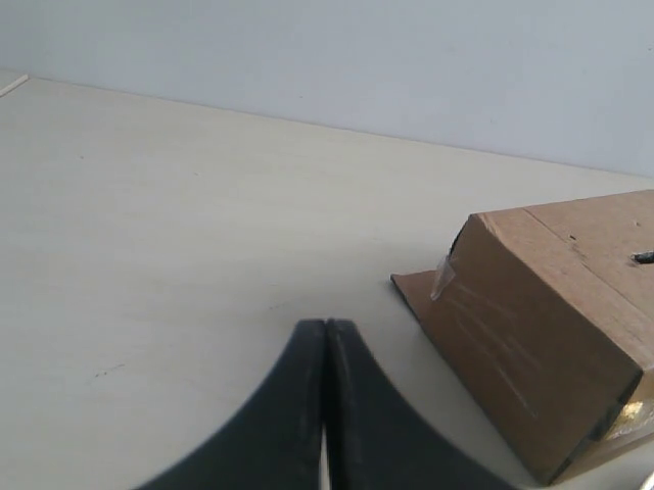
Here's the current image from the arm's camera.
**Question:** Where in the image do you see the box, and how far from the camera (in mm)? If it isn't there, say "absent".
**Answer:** (547, 327), 273 mm

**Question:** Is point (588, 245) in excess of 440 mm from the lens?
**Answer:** No

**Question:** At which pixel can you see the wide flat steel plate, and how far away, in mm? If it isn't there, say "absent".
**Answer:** absent

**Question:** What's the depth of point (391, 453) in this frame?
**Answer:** 66 mm

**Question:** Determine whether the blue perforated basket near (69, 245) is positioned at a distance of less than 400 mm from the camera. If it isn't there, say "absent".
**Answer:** absent

